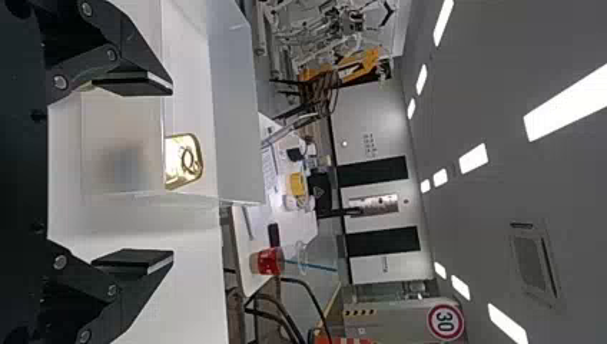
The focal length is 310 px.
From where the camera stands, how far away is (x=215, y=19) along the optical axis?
0.562 meters

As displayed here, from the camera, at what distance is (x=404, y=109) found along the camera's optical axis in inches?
315.15

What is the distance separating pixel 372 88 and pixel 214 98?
792.6cm

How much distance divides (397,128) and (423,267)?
3552 mm

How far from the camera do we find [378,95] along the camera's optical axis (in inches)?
316.23

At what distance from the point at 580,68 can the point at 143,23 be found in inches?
119.00

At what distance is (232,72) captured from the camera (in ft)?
1.910

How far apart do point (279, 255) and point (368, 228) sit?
23.822ft

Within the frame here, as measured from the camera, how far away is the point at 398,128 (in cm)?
796.4

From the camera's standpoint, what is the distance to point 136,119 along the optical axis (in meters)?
0.287

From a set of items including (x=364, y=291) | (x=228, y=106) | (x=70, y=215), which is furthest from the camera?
(x=364, y=291)

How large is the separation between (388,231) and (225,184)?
7.750 meters

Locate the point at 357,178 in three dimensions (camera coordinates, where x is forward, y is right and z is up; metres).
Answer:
(7.846, 1.245, -0.193)

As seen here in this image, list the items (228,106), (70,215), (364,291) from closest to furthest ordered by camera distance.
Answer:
(70,215) < (228,106) < (364,291)

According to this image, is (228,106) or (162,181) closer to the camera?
(162,181)

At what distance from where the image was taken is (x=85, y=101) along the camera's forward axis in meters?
0.294

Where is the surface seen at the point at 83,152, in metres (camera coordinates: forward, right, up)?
(0.289, -0.210, 0.017)

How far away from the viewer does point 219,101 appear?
583mm

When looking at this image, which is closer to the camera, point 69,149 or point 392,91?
point 69,149

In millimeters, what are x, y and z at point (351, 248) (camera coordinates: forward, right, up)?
(7792, 1096, -1952)

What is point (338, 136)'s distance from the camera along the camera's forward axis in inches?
314.23

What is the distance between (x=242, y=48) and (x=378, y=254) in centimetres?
780.5

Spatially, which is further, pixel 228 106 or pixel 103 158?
pixel 228 106
